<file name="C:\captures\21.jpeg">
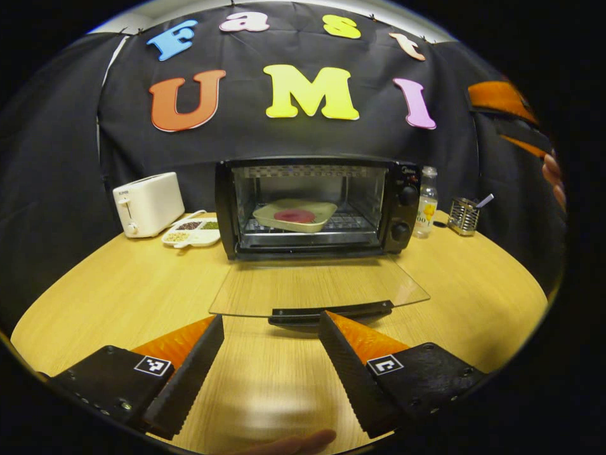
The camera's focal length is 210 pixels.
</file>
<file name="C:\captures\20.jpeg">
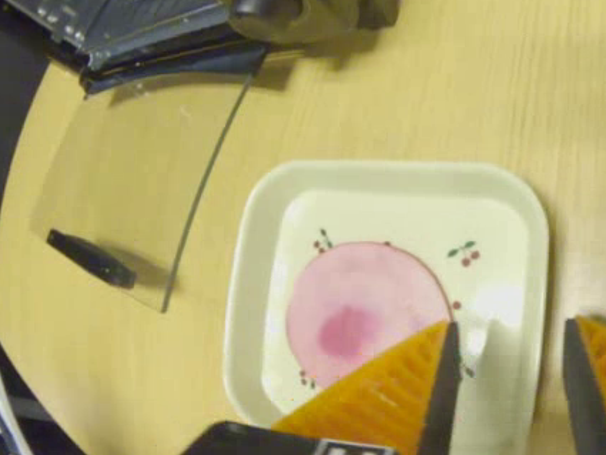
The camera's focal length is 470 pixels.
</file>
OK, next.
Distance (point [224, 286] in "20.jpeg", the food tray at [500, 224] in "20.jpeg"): 16 centimeters
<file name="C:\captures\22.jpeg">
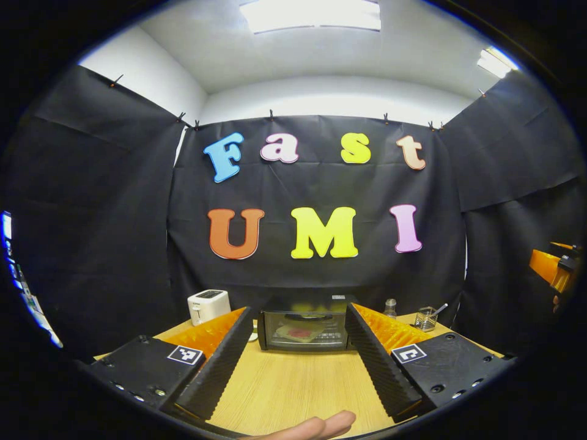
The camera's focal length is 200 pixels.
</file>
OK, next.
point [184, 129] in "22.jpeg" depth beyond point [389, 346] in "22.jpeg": 100 centimeters
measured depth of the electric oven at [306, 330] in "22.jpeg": 52 centimeters
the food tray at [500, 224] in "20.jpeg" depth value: 17 centimeters
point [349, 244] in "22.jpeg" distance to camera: 97 centimeters
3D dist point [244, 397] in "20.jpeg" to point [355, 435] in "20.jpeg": 14 centimeters
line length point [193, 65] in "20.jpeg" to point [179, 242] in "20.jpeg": 13 centimeters
